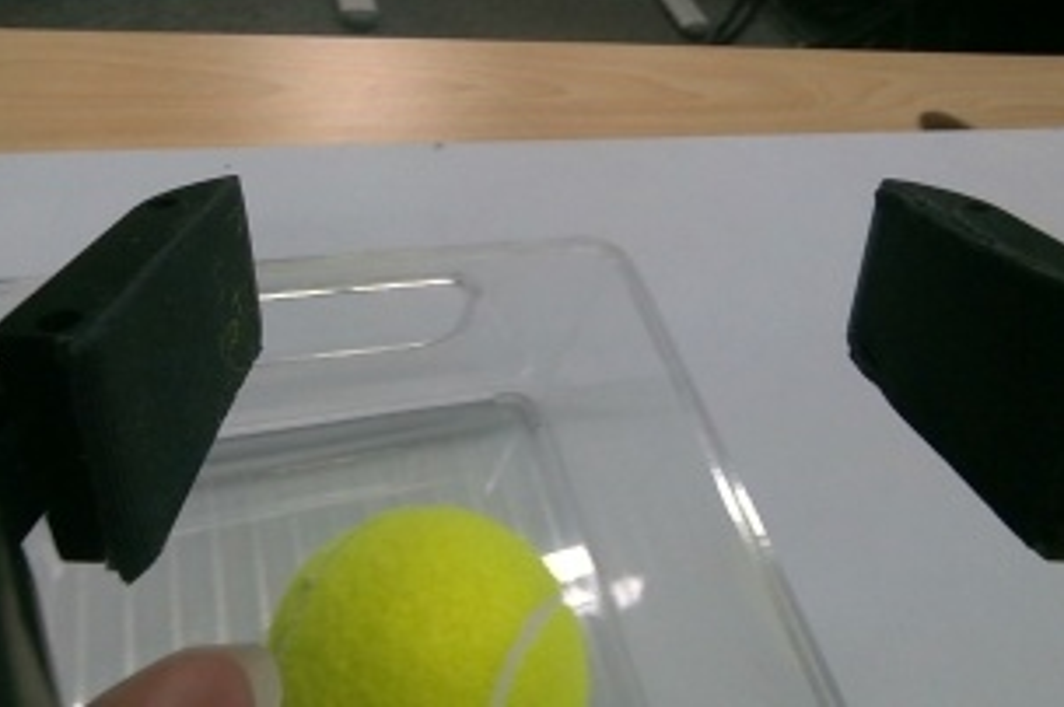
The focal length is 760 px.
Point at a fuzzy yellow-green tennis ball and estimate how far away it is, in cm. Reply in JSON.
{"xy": [428, 621], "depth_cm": 13.3}
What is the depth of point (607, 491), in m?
0.235
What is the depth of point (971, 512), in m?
0.266
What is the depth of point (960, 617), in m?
0.239
